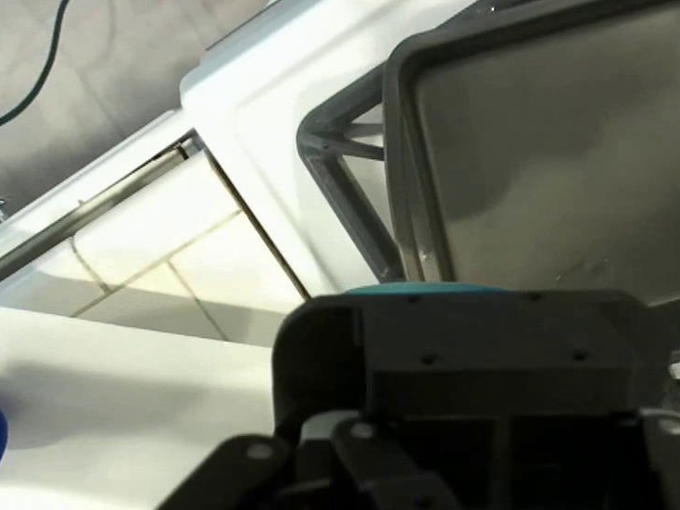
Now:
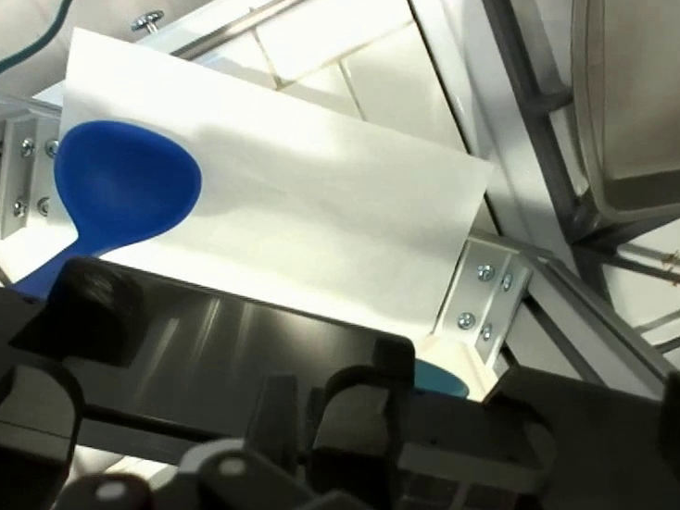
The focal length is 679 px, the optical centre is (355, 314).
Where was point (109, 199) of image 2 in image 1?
out of view
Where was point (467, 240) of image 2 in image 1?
hidden
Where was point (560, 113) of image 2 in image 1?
hidden
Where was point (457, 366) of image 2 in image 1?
out of view
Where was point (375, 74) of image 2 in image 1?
[209, 267]
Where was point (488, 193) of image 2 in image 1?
hidden
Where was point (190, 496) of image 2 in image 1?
on the gripper
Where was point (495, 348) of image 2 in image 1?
out of view
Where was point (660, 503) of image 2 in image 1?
out of view
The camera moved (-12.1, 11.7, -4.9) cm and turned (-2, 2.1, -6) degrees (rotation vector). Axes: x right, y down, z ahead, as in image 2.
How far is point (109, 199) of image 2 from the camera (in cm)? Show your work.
Same point in image 1: out of view, so can't triangulate
Estimated depth ≈ 42.5 cm
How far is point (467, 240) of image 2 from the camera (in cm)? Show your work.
Same point in image 1: hidden, so can't triangulate
Estimated depth ≈ 49.5 cm
